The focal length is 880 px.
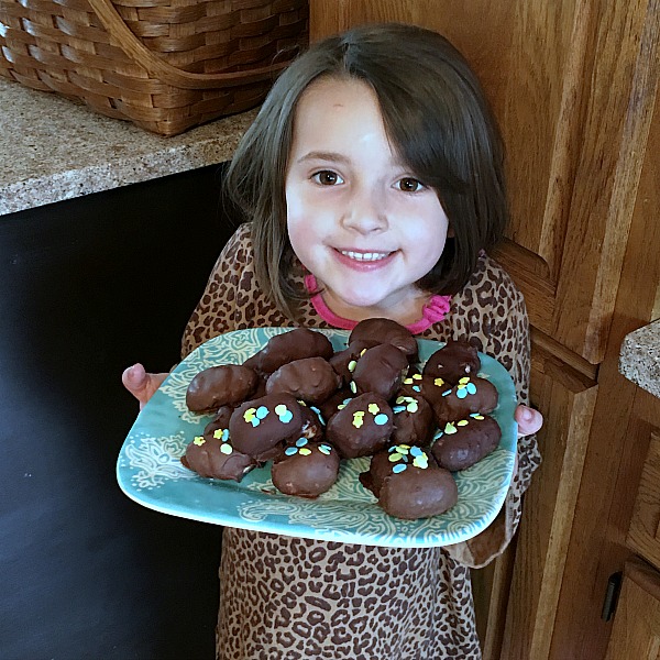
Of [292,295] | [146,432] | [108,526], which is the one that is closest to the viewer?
[146,432]

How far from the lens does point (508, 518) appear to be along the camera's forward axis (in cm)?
111

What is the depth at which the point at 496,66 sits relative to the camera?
98cm

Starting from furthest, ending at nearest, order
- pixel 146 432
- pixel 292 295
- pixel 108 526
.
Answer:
pixel 108 526 > pixel 292 295 > pixel 146 432

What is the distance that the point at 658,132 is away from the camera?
870 mm

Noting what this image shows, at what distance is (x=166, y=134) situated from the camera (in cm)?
123

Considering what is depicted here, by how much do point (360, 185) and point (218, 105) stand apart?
41 centimetres

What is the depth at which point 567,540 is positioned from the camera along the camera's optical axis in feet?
4.00

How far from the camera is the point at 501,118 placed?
1.01m

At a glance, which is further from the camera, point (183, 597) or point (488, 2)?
point (183, 597)

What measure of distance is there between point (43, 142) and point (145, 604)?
83cm

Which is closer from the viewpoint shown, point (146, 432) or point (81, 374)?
point (146, 432)

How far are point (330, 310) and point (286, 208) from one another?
0.14 metres

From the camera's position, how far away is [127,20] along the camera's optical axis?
3.74 feet

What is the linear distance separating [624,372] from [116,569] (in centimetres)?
95

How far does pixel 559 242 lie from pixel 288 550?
499mm

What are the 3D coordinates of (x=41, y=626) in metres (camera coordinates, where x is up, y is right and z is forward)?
(-0.49, -0.48, 1.46)

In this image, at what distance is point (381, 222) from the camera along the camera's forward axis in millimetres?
954

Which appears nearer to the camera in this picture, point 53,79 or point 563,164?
point 563,164

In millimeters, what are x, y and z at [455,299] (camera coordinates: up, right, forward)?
(37, 155, 1081)

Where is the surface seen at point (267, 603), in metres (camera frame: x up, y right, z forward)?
(-0.36, -0.08, 1.15)

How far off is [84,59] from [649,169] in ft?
2.51

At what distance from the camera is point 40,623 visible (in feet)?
4.79
